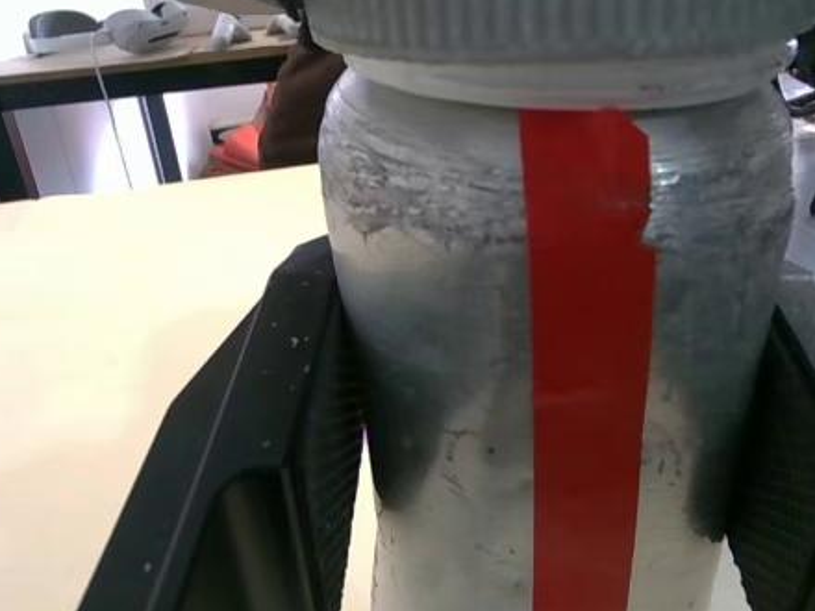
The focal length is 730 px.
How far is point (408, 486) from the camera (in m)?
0.07
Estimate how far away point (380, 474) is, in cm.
8.1
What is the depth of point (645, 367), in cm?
6.3
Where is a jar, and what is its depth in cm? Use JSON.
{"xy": [567, 369], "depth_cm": 6.3}
